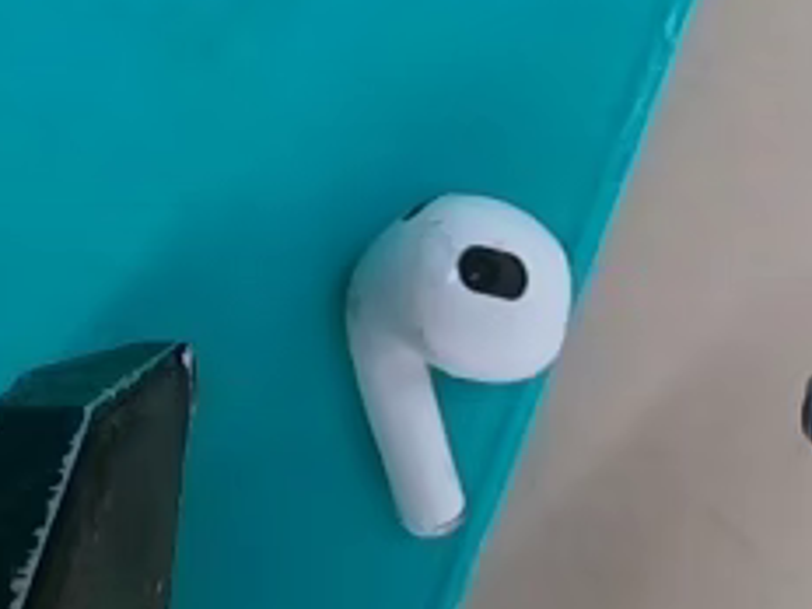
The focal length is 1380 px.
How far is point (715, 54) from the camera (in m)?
0.118
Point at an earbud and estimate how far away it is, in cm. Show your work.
Position in the image: (456, 313)
Opposite edges: (375, 448), (517, 206)
Span in the image = sqrt((517 - 375)^2 + (448 - 206)^2) = 281 px
True span: about 2.4 cm
Depth = focal length * true span / span in the image = 1380 * 2.4 / 281 = 11.8 cm
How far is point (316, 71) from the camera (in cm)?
11.1
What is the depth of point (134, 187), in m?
0.112
